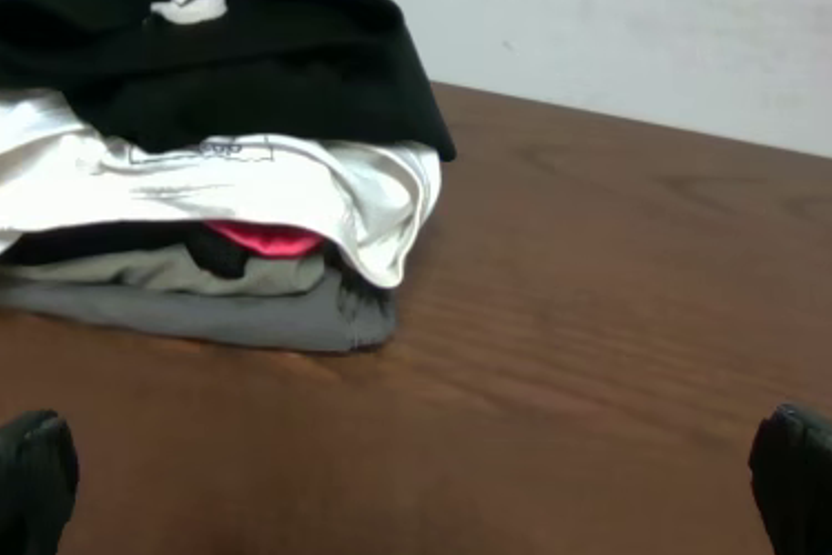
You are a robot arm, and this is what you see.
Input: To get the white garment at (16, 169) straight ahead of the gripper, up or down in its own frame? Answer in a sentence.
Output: In the tool frame, pointing straight at the white garment at (16, 169) requires the gripper to move down.
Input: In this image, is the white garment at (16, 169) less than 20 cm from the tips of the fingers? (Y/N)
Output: N
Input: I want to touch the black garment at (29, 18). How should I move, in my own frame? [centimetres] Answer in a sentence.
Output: Along the gripper's own axes, the black garment at (29, 18) is offset from the fingertips by 14.1 cm left, 1.3 cm up and 19.1 cm forward.
